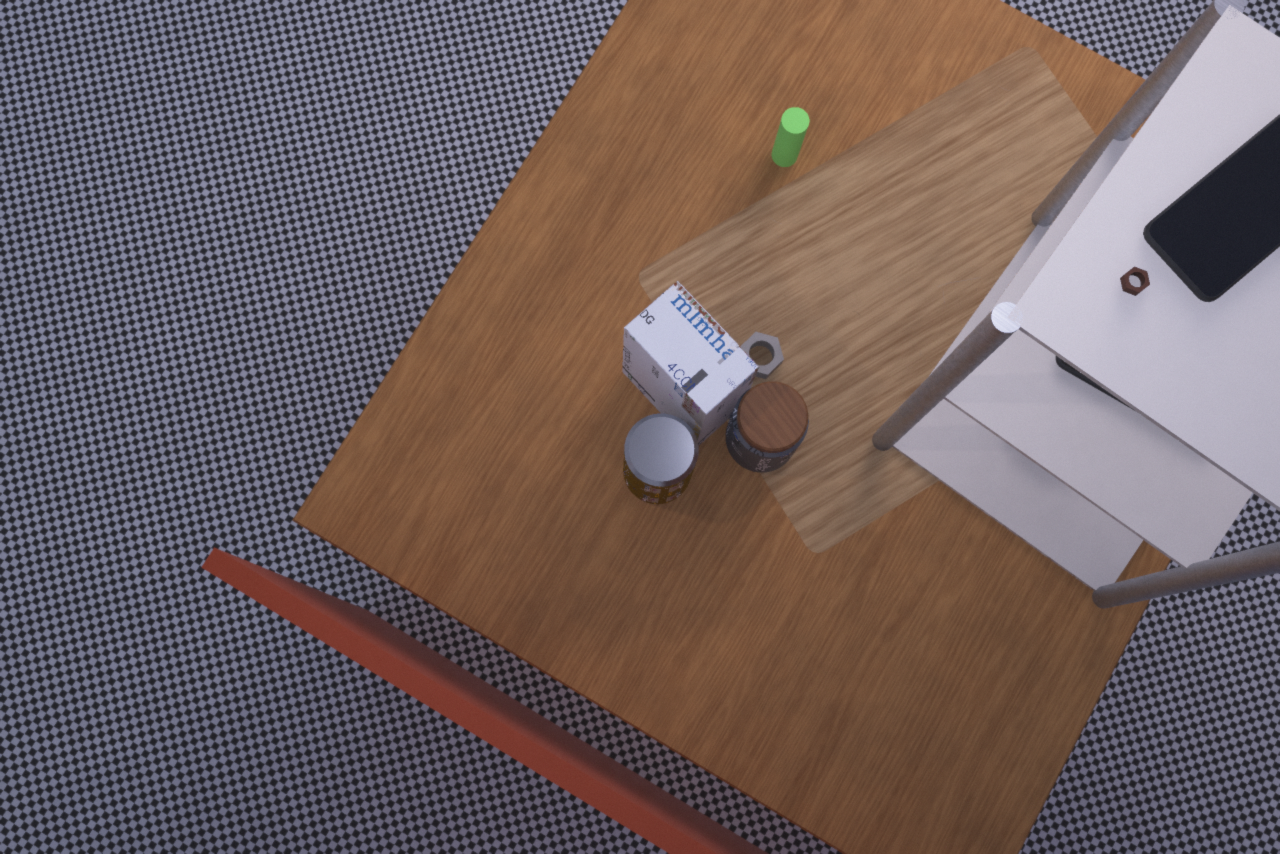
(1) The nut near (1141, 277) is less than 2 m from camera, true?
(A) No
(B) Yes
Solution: B
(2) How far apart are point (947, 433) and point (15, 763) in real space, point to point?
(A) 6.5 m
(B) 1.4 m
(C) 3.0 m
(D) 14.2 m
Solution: B
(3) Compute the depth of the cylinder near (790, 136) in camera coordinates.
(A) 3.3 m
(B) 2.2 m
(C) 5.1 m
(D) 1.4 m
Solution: D
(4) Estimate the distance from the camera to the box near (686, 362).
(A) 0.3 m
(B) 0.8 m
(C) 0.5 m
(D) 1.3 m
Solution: D
